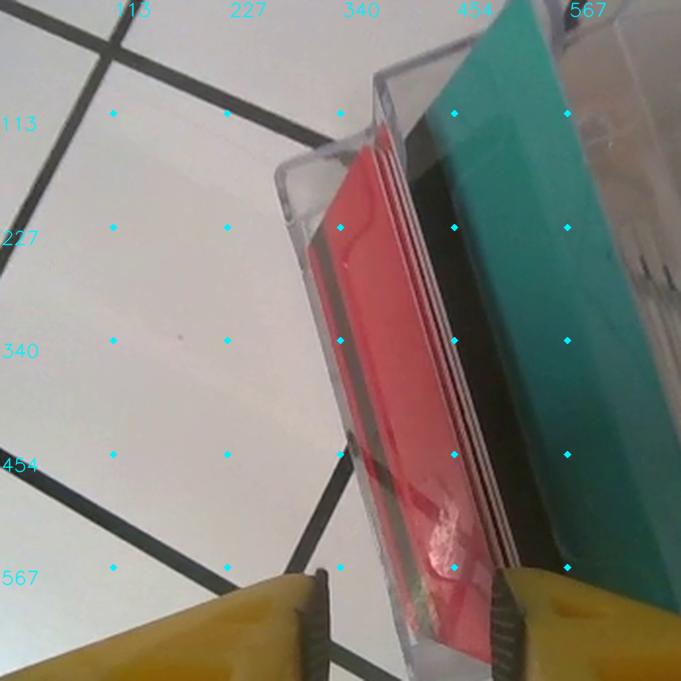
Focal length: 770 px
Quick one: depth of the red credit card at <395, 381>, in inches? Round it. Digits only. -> 5
